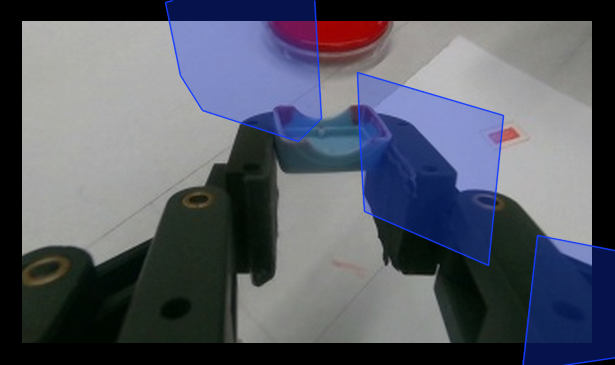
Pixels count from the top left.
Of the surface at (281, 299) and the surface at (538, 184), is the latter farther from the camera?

yes

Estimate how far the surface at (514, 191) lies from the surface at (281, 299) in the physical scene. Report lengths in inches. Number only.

4.6

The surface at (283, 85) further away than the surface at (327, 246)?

yes

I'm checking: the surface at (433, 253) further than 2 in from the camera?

yes

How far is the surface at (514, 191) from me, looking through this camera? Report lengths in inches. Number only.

6.8

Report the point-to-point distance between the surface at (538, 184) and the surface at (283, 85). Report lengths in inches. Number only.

5.4

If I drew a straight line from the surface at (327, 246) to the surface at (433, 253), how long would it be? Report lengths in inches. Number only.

3.0

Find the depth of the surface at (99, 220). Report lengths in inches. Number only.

6.3

